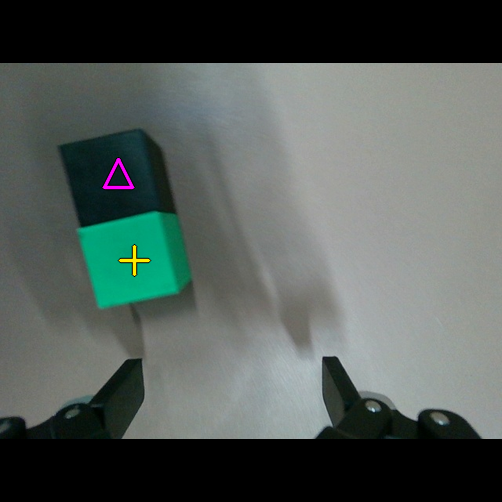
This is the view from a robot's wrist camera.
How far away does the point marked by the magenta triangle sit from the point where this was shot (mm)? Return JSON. {"result_mm": 120}
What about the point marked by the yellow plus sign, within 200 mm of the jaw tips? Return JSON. {"result": true}
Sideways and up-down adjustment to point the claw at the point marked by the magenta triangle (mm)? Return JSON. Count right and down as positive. {"right_mm": -43, "down_mm": -96}
